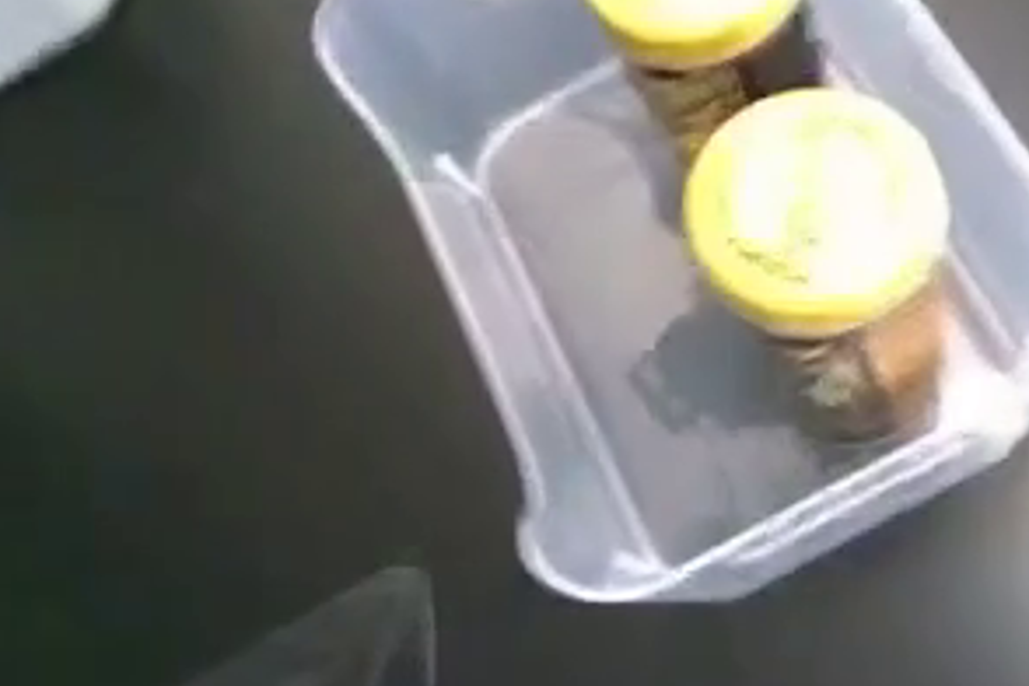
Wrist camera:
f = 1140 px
Q1. If the small white plastic bin at (691,495) is the target, which direction of camera turn would worsen the aim, right or left?
A1. left

Q2. Which direction, left or right, would you tug the small white plastic bin at (691,495) to get it nearer the middle of the image?
A2. left

